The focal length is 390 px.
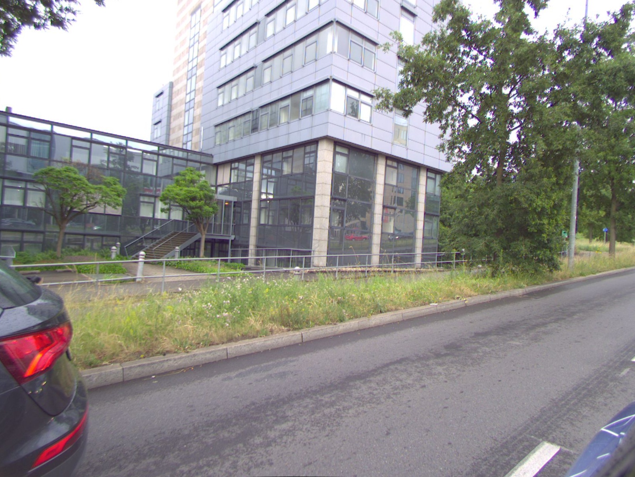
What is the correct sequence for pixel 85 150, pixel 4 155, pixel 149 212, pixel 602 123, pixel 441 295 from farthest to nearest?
1. pixel 149 212
2. pixel 85 150
3. pixel 4 155
4. pixel 602 123
5. pixel 441 295

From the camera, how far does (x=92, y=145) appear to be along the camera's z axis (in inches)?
1120

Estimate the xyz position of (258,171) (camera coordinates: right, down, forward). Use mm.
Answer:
(-4491, -4917, 29644)

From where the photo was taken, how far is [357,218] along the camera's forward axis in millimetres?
26222

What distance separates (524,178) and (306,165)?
18.0 metres

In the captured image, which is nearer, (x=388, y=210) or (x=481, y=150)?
(x=481, y=150)

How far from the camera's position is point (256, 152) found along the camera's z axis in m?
29.6

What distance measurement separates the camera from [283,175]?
90.0 ft

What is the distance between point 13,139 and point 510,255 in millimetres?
35402

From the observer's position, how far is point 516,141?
44.3ft

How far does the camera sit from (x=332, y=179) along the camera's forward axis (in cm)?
2451

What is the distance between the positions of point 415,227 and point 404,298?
23147 millimetres

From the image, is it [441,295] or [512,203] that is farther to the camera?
[512,203]

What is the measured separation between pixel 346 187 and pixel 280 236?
5.69 metres

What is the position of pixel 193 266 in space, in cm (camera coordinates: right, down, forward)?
(-715, 152, 2235)

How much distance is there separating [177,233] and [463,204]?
20623 mm

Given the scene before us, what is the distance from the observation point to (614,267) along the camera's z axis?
60.9ft

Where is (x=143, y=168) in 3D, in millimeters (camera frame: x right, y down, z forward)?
(-15545, -6023, 34286)

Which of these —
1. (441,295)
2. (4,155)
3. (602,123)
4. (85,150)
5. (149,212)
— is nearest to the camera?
(441,295)

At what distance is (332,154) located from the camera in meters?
24.3

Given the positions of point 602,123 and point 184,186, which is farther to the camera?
point 184,186

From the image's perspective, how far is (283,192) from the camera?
89.4ft

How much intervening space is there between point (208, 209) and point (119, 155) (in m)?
10.4
